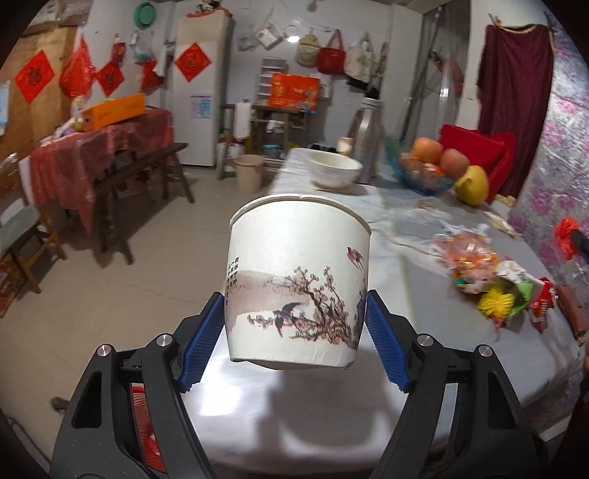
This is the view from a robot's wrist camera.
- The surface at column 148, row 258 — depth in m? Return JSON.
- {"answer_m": 1.15}
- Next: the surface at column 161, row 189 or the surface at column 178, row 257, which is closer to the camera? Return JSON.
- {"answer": "surface at column 178, row 257"}
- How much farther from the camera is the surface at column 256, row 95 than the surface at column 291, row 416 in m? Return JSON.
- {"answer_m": 1.92}
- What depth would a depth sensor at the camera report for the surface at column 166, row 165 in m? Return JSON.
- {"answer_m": 1.55}
